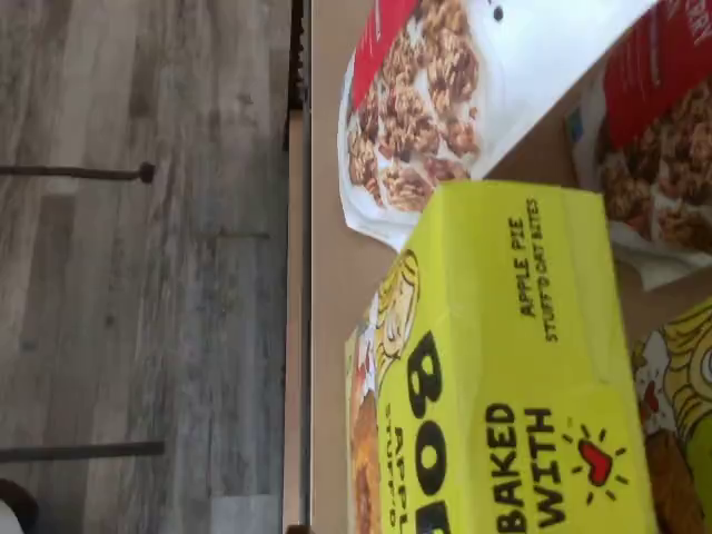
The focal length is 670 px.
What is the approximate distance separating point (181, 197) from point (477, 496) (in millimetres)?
1058

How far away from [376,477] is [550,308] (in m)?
0.090

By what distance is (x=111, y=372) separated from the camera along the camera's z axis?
1004mm

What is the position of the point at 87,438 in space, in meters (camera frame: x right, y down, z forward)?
(-0.396, 0.227, 0.962)

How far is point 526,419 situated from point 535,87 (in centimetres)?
10.8

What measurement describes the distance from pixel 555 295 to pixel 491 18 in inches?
3.88

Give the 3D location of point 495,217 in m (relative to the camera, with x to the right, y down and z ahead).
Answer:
(0.035, -0.017, 0.180)

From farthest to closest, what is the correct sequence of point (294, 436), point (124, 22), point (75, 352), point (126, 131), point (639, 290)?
point (124, 22) → point (126, 131) → point (75, 352) → point (294, 436) → point (639, 290)

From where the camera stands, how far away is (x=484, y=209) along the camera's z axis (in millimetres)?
180

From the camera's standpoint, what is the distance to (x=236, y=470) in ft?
3.182

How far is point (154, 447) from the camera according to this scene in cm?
96.8

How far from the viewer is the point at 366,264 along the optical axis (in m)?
0.338

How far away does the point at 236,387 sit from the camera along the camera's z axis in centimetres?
101.8

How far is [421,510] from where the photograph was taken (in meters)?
0.175

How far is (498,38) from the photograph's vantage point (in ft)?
0.708

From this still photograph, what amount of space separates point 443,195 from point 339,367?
152 mm

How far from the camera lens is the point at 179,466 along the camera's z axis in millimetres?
962

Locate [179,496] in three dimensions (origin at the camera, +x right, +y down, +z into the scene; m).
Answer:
(-0.261, 0.305, 0.946)

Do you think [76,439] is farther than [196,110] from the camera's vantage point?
No

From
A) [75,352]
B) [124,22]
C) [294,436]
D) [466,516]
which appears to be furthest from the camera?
[124,22]

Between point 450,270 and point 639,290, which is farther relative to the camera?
point 639,290

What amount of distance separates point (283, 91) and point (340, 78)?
911mm

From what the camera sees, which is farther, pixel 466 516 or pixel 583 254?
pixel 583 254
